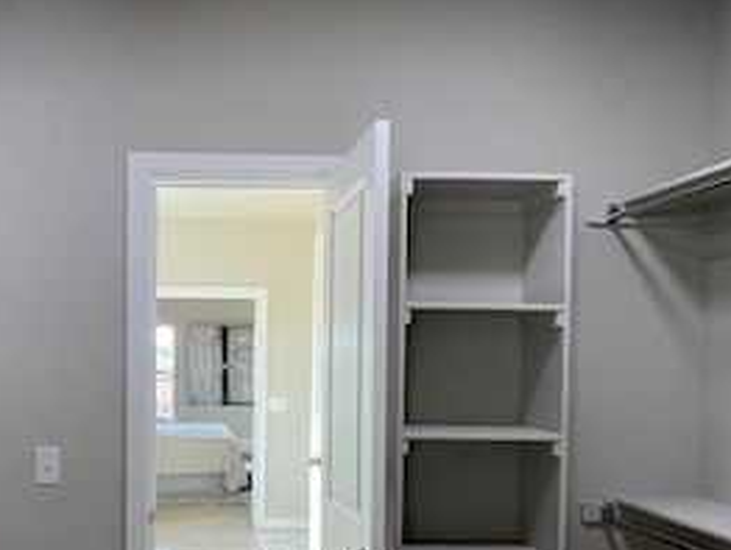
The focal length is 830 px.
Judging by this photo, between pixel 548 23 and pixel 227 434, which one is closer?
pixel 548 23

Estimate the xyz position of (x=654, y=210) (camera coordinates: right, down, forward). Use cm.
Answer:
(87, -18, 286)

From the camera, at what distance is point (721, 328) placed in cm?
289

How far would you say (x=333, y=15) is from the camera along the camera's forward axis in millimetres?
2842

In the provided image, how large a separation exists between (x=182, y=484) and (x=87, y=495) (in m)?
6.63

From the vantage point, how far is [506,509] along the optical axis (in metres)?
2.76

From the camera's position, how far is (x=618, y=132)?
298 cm

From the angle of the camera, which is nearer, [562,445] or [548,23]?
[562,445]

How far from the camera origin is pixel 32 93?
2.62m

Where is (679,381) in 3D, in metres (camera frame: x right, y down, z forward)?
(1.00, 0.37, 2.93)

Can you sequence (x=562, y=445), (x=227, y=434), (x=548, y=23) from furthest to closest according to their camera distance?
(x=227, y=434)
(x=548, y=23)
(x=562, y=445)

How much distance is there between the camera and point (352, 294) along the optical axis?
2362 mm

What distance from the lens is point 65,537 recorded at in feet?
8.16

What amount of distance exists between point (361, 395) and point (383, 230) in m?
0.45

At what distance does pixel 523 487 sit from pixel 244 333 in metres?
8.76

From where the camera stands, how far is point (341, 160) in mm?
2685

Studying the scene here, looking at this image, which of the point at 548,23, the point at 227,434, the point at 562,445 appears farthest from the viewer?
the point at 227,434

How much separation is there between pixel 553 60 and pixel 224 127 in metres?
1.09

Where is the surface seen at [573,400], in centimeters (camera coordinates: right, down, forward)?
(66, 43, 284)

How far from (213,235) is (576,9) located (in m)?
5.04

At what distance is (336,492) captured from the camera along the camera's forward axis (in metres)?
2.58

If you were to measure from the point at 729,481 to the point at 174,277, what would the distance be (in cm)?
561
